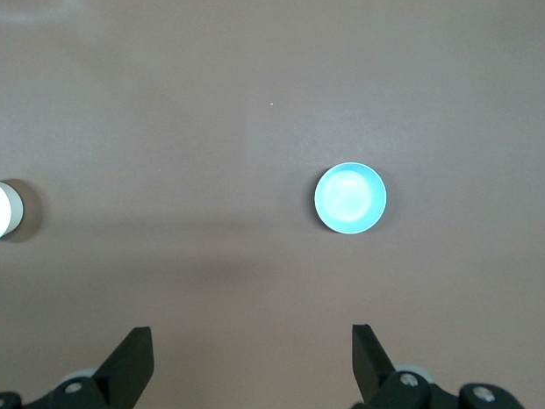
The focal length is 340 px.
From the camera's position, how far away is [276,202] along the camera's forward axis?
618 mm

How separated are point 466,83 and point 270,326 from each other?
1.841 feet

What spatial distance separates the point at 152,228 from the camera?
0.63 metres

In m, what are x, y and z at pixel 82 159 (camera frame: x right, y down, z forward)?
(-0.350, -0.083, 0.626)

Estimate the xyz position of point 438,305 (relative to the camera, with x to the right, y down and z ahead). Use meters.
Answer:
(0.308, 0.188, 0.622)

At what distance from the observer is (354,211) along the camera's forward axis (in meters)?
0.61

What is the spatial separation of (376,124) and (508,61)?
24.7cm

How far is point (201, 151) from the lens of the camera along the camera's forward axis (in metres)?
0.62

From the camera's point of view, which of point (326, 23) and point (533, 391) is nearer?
point (326, 23)

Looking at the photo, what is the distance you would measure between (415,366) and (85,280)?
25.53 inches

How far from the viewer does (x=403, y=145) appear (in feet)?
1.97

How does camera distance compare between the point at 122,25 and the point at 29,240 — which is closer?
the point at 122,25

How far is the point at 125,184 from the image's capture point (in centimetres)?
62.7

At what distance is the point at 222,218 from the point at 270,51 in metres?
0.31

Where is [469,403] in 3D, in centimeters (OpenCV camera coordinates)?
(5.4, 5.5, 9.2)

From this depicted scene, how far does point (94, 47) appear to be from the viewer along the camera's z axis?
608 millimetres

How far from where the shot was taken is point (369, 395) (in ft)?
0.39

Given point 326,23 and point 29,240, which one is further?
point 29,240

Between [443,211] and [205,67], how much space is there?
0.50 metres

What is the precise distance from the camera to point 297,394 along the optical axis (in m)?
0.65

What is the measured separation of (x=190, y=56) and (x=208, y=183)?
0.23 meters
